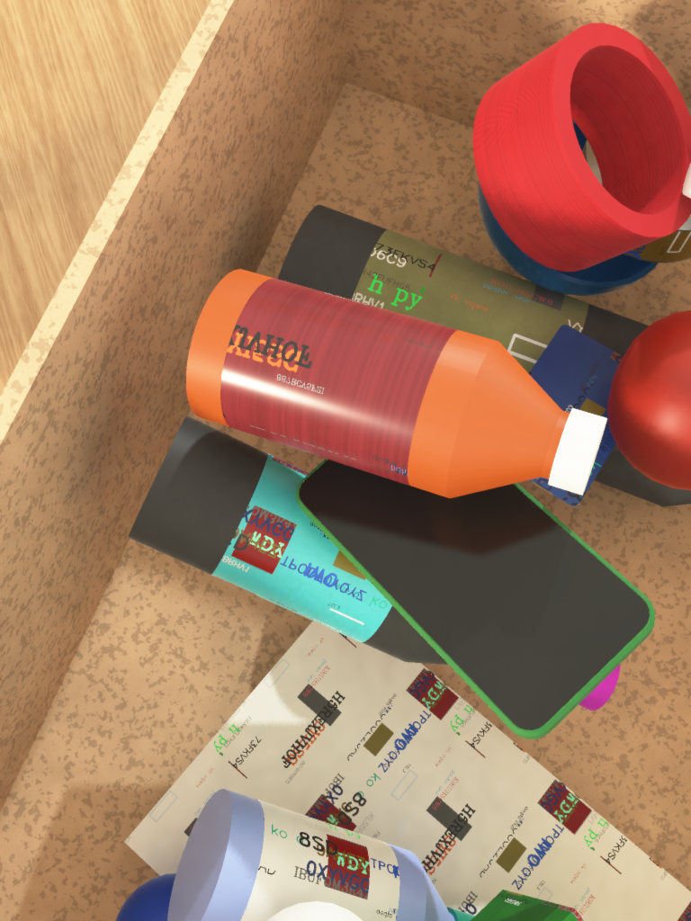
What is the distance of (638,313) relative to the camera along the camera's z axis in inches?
24.15

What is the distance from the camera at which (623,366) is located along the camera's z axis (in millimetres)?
455

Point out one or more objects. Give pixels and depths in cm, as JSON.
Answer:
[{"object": "bottle", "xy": [380, 391], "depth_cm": 36.6}]

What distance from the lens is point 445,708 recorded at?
52.6 cm

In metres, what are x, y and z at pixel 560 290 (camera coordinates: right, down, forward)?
(0.112, -0.088, 0.529)

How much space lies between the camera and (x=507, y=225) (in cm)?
44.9

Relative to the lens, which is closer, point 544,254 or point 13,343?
point 544,254

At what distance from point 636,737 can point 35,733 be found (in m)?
0.319

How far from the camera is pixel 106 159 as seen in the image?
25.17 inches

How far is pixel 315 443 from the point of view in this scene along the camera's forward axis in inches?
15.22

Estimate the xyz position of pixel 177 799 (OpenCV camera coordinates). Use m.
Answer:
(-0.085, 0.171, 0.511)

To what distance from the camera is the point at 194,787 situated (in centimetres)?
51.3

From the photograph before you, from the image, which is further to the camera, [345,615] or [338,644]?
[338,644]

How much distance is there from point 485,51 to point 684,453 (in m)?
0.281

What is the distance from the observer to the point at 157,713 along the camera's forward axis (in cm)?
54.2

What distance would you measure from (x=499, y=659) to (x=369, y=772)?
0.168 meters

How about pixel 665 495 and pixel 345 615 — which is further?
pixel 665 495

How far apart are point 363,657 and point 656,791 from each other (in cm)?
17.1
